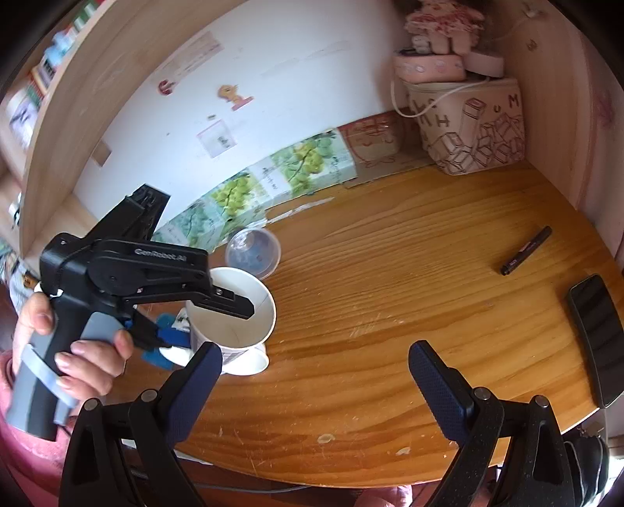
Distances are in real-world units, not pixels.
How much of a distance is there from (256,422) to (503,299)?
12.03 inches

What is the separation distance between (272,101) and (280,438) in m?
0.54

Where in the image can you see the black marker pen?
(527, 250)

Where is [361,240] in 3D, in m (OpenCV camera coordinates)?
(0.066, -0.050, 0.341)

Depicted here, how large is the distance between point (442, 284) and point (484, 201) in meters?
0.17

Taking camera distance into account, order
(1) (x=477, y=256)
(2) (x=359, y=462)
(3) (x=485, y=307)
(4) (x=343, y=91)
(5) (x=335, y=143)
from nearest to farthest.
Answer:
(2) (x=359, y=462) < (3) (x=485, y=307) < (1) (x=477, y=256) < (4) (x=343, y=91) < (5) (x=335, y=143)

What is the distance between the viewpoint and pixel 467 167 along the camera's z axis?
318 mm

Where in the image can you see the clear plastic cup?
(254, 254)

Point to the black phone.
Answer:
[597, 335]

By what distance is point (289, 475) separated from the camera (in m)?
0.18

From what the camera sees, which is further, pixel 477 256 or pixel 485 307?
pixel 477 256

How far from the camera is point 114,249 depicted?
11.2 centimetres

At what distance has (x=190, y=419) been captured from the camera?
0.232 ft

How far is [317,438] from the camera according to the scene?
0.651ft

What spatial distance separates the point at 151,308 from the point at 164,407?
22.94 inches

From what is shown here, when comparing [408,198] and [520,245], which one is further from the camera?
[408,198]

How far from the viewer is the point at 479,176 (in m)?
0.32

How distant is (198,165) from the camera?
466 mm

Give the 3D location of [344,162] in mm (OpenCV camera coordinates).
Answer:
(62, -242, 473)

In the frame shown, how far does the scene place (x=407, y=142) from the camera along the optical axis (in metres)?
0.43
